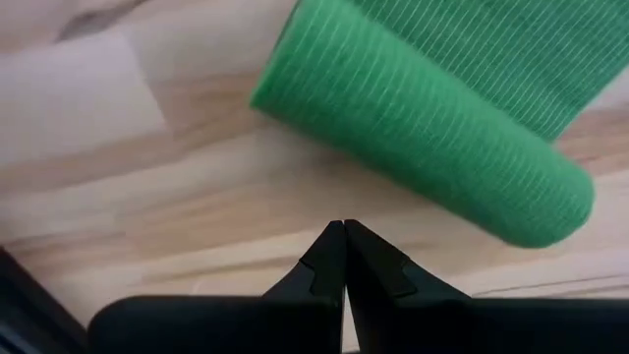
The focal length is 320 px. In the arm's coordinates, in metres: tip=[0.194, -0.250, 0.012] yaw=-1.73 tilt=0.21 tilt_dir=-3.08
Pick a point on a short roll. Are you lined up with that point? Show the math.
Short roll: at (423, 143)
Where the gripper would land: (338, 196)
Gap right in the image ≈ 0.017 m
Gap up in the image ≈ 0.039 m
Image right, in the arm's axes = (cos(yaw), sin(yaw)) = (cos(-1.73), sin(-1.73)) = (-0.159, -0.987)
Image up, in the arm's axes = (-sin(yaw), cos(yaw)) = (0.987, -0.159)
Move = gap right * image right + gap up * image up = 0.017 * (-0.159, -0.987) + 0.039 * (0.987, -0.159) = (0.036, -0.023) m
New position = tip + move = (0.194, -0.250) + (0.036, -0.023) = (0.230, -0.273) m
Length of the move = sqrt(0.036^2 + (-0.023)^2) = 0.043 m
Lined up (within 0.02 m)? 0.043 >= 0.02, so no
